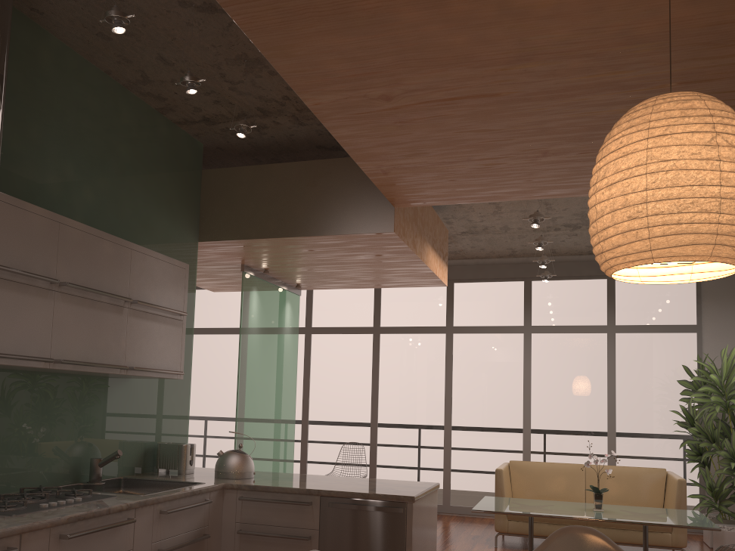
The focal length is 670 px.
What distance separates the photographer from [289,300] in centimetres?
694

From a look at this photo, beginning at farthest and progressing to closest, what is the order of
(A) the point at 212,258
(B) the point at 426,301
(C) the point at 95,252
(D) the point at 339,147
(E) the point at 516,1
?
(B) the point at 426,301 → (A) the point at 212,258 → (D) the point at 339,147 → (C) the point at 95,252 → (E) the point at 516,1

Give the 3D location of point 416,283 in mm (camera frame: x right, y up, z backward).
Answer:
(484, -86, -6670)

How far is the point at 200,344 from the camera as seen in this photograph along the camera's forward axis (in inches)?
394

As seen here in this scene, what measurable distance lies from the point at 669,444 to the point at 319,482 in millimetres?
5495

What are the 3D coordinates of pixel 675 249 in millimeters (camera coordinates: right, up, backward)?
(718, 58, -1578)

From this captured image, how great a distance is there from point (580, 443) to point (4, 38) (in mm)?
7359

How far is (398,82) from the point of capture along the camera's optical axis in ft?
9.78

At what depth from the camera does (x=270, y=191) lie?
16.7ft

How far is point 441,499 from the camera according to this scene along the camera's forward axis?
28.0ft

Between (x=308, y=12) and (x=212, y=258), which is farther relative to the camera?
(x=212, y=258)

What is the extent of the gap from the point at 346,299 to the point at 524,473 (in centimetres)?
357

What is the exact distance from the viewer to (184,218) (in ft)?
16.5

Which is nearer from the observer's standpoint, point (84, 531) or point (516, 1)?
point (516, 1)

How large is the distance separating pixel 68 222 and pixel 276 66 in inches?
52.1

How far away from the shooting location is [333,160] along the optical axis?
197 inches

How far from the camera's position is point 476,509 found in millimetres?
5429

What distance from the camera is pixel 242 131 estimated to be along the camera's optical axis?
396 cm

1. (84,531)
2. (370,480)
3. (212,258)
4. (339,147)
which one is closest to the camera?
(84,531)

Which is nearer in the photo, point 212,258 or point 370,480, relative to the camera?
point 370,480

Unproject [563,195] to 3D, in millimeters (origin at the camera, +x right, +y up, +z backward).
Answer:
(1269, 513, -4409)

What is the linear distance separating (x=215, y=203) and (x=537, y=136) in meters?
2.67

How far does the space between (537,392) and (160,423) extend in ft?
17.5
